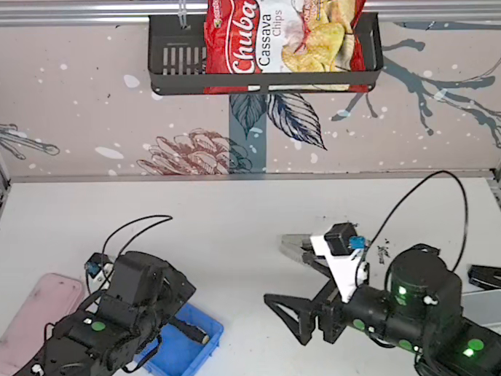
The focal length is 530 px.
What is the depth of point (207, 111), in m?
1.145
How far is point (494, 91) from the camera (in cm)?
109.7
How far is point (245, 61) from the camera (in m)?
0.896
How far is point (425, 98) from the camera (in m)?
1.127
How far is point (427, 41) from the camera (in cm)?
102.2
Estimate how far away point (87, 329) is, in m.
0.603
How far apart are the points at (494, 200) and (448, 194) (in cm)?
10.0
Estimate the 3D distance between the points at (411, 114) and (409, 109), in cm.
1.7
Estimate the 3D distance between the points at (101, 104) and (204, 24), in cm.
33.5
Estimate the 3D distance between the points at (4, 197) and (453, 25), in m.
1.039
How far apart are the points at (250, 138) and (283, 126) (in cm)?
8.1
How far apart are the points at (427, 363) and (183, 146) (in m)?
0.790
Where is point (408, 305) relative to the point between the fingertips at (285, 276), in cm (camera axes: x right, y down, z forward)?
11.5, 1.5, -15.8
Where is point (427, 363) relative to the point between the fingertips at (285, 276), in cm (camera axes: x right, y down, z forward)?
13.5, 7.8, -15.7
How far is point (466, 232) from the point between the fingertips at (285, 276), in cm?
27.9
